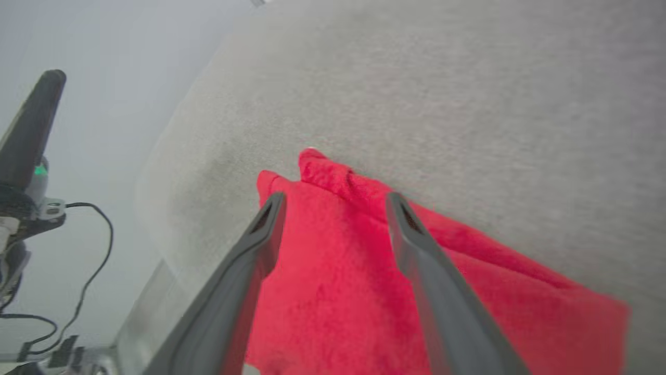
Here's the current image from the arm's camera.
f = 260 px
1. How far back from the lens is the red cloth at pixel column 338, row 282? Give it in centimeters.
Approximately 18.1 cm.
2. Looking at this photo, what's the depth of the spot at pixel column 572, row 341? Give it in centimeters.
Approximately 11.4 cm.
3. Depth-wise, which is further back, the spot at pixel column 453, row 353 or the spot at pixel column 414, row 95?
The spot at pixel column 414, row 95 is deeper.
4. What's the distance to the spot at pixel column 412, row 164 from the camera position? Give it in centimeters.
The depth is 19.2 cm.
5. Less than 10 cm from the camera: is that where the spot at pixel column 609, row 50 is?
No
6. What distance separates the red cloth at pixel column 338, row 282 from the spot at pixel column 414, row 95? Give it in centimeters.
Somewhere around 16.3 cm.
